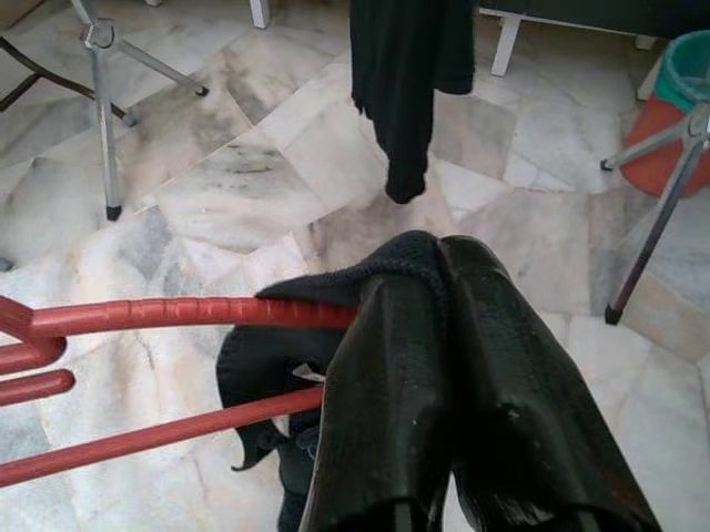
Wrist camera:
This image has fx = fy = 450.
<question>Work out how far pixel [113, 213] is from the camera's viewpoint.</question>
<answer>~101.1 cm</answer>
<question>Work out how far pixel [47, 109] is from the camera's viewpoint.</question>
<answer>~121.7 cm</answer>
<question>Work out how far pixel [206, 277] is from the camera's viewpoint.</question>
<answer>~94.0 cm</answer>
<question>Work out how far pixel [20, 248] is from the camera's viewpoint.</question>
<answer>~98.1 cm</answer>
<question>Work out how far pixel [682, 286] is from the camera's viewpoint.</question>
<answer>~91.8 cm</answer>
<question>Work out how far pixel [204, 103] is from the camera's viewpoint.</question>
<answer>~122.1 cm</answer>
